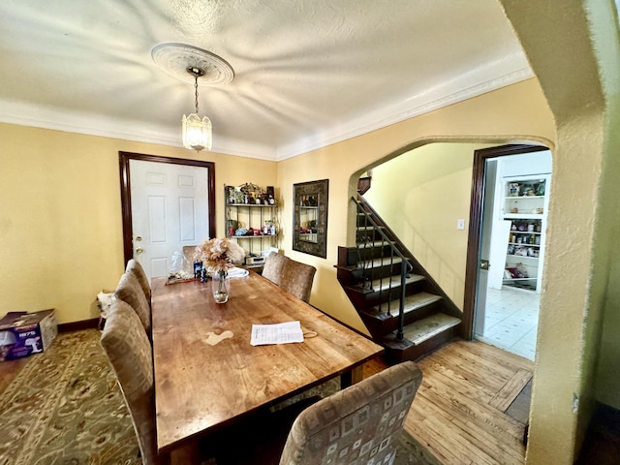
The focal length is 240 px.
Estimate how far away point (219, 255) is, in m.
1.719
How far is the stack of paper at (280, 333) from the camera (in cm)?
129.2
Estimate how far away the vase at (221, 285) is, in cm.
173.8
